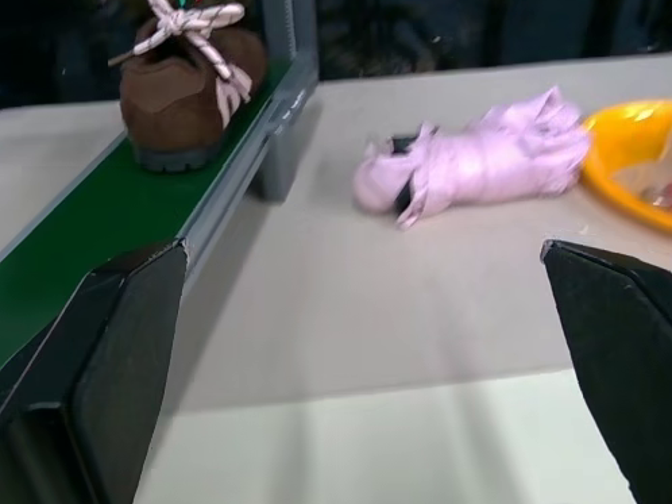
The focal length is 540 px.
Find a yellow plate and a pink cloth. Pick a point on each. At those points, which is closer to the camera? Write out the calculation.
Yellow plate: pixel (630, 130), depth ≈ 42.1 cm
Pink cloth: pixel (526, 149), depth ≈ 35.8 cm
Compare the depths: 35.8 < 42.1
Closer: pink cloth
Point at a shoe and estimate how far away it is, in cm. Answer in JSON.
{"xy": [193, 69], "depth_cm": 30.0}
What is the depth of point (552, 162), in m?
0.359
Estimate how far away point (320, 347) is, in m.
0.284
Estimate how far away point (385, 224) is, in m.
0.364
